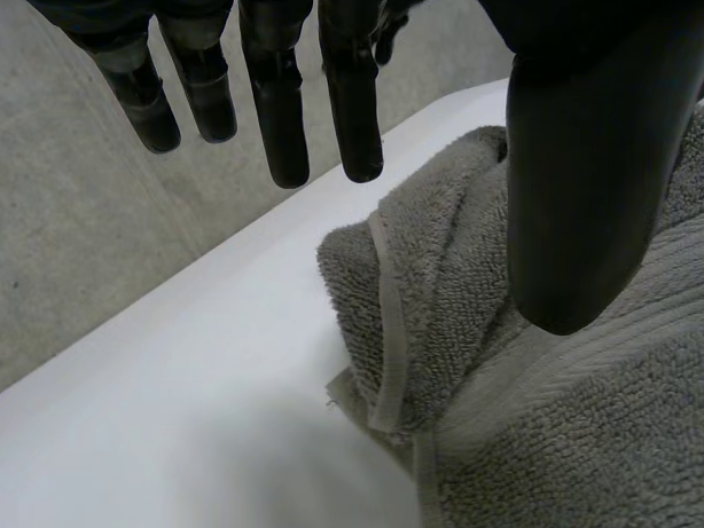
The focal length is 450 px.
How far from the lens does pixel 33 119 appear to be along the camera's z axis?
545 mm

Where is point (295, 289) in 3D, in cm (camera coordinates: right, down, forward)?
(-5.6, 2.5, 44.1)

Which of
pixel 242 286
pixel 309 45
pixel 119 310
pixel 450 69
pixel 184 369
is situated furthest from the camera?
pixel 450 69

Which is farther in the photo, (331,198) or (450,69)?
(450,69)

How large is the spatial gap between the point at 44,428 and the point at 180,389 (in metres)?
0.16

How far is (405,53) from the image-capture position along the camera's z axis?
93.0 cm

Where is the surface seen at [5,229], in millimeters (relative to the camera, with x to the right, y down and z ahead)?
(-416, -41, 534)

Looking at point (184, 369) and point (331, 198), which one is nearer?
point (184, 369)

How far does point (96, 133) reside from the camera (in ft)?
1.93

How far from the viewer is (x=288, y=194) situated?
30.47 inches

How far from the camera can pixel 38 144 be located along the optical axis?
54.9 centimetres

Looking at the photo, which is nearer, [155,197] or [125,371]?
[125,371]

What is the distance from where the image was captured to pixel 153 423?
342 mm

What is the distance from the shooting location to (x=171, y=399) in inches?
14.19

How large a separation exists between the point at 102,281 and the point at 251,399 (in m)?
0.40

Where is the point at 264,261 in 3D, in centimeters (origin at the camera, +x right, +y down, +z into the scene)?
(-10.7, -0.3, 54.8)

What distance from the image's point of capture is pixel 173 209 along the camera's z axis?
0.66 metres

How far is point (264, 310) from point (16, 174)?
373 millimetres

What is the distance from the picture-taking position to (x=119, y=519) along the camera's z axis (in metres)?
0.27

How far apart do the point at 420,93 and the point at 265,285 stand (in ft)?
2.19

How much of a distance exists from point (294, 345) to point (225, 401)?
0.215ft

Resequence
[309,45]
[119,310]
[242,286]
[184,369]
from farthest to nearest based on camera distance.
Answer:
[309,45], [119,310], [242,286], [184,369]

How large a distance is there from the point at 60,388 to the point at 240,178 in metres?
0.39
